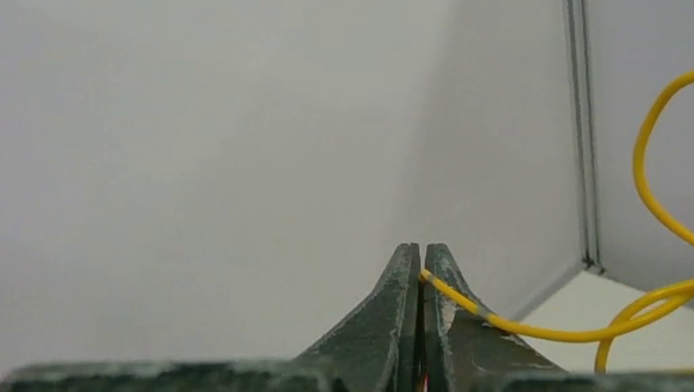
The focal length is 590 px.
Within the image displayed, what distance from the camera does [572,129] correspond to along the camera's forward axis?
97.7 centimetres

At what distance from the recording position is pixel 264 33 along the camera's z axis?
63.2cm

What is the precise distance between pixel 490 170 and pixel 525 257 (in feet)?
0.65

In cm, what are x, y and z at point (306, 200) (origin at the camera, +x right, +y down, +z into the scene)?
(-4.5, 0.5, 70.6)

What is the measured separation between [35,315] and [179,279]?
0.13m

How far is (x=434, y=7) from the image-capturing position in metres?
0.75

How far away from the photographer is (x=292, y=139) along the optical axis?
680 millimetres

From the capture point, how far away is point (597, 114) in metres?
0.96

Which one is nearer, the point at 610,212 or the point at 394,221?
the point at 394,221

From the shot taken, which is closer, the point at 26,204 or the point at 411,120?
the point at 26,204

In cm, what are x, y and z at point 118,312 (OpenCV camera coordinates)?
(-22.0, 11.4, 60.9)

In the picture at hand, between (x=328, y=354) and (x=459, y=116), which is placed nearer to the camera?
(x=328, y=354)

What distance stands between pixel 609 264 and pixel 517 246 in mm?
245

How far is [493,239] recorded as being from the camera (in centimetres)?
91.9

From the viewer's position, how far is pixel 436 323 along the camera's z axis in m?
0.09

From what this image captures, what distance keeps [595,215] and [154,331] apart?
0.79m

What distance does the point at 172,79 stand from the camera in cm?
59.1
